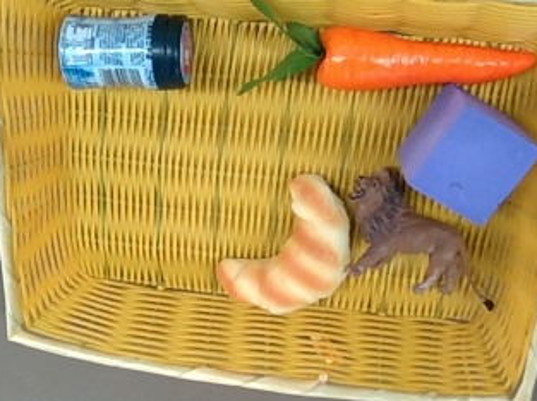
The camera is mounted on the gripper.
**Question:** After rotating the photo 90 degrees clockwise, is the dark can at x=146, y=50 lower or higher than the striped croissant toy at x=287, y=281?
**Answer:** higher

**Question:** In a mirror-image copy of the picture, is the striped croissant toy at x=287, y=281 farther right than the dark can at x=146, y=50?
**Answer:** no

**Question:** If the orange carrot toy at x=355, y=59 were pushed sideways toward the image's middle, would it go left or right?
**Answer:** left

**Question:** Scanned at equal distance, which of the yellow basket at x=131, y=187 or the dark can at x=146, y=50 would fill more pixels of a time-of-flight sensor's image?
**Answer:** the yellow basket

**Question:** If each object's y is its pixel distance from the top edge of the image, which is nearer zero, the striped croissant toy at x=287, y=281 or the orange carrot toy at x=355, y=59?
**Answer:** the orange carrot toy

